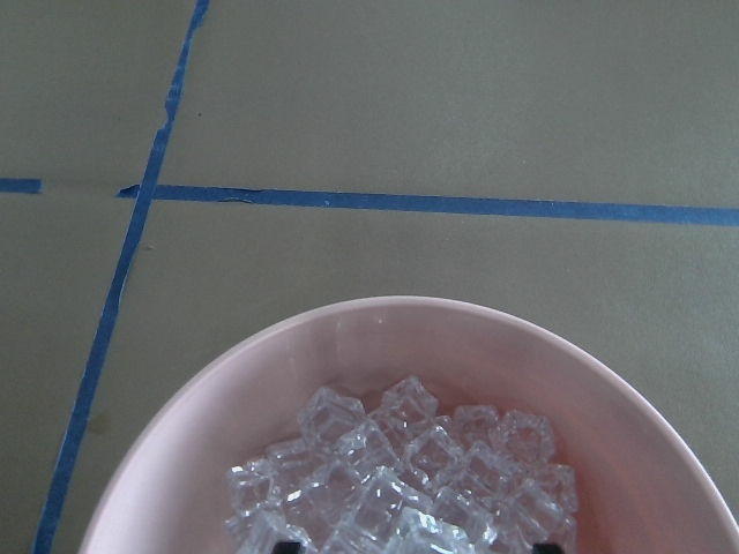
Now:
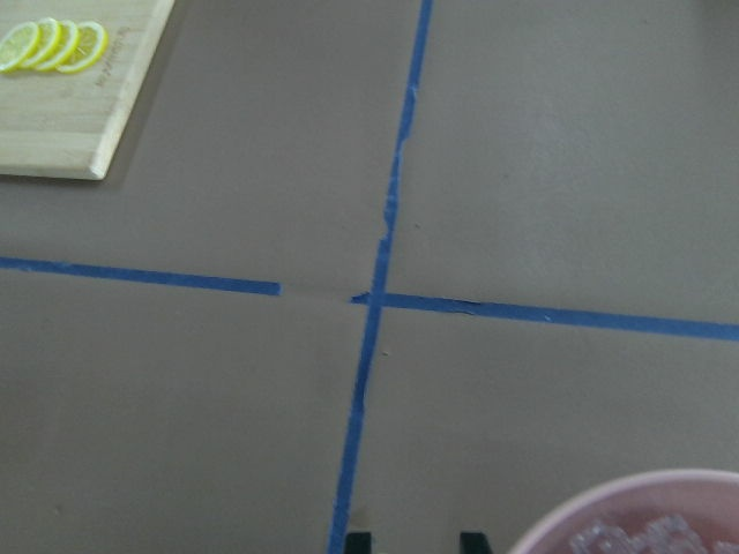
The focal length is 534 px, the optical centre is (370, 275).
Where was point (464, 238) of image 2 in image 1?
[248, 125]
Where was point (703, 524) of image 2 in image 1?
[437, 382]
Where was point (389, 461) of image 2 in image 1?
[140, 360]
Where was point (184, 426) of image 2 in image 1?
out of view
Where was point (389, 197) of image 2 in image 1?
[173, 87]
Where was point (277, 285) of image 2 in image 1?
[38, 182]
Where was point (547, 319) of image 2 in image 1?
[326, 203]
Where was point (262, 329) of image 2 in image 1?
[15, 229]
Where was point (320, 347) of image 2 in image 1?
[78, 245]
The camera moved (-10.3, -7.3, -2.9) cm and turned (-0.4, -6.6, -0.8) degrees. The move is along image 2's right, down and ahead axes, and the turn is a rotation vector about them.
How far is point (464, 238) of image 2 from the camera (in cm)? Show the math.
In image 1: (248, 125)
Lens distortion: small
Without the rotation = (248, 125) rotated by (0.4, 6.6, 0.8) degrees = (313, 123)
Disparity in x = 313 - 464 = -151 px
Pixels from centre = 313 - 370 = -57 px
Depth = (focal length · move right - pixels from centre · move ahead) / disparity = (534 · (-10.3) - (-57) · (-2.9)) / (-151) = (-5500.2 - 165.3) / (-151) = -5665.5 / (-151) = 37.5 cm
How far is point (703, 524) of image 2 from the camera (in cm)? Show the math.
In image 1: (437, 382)
Lens distortion: small
Without the rotation = (437, 382) rotated by (0.4, 6.6, 0.8) degrees = (499, 382)
Disparity in x = 499 - 703 = -204 px
Pixels from centre = 499 - 370 = 129 px
Depth = (focal length · move right - pixels from centre · move ahead) / disparity = (534 · (-10.3) - 129 · (-2.9)) / (-204) = (-5500.2 - (-374.1)) / (-204) = -5126.1 / (-204) = 25.1 cm
